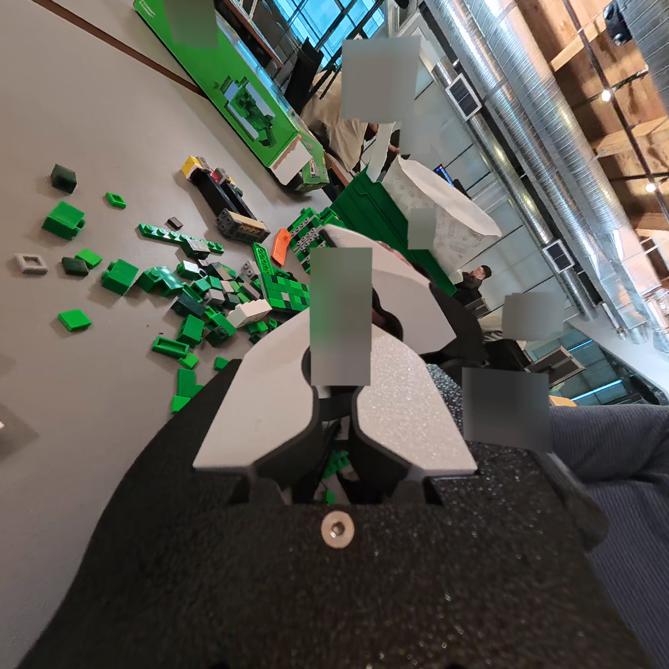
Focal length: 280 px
What is the depth value of point <143, 410>?
[A] 0.12 meters [B] 0.05 meters [C] 0.07 meters [D] 0.03 meters
-> [A]
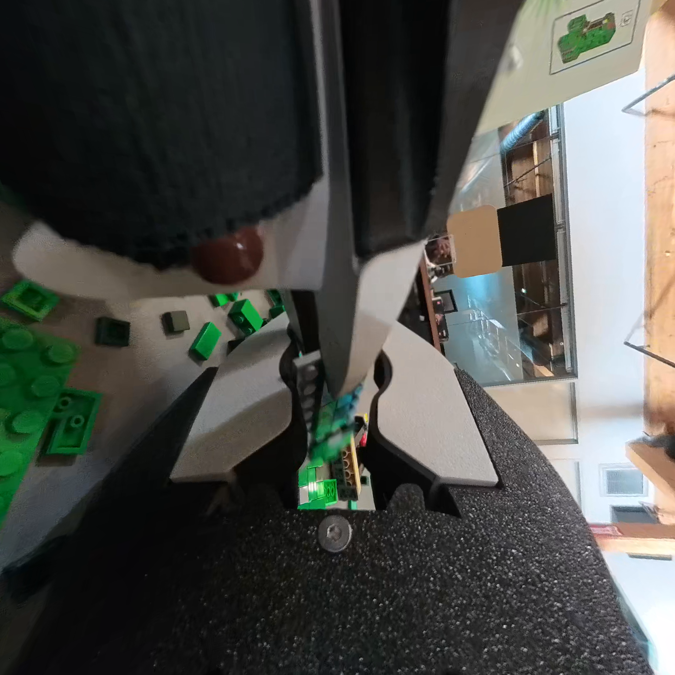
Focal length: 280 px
What is the depth value of point <20, 549>?
[A] 0.03 meters [B] 0.06 meters [C] 0.04 meters
-> [B]
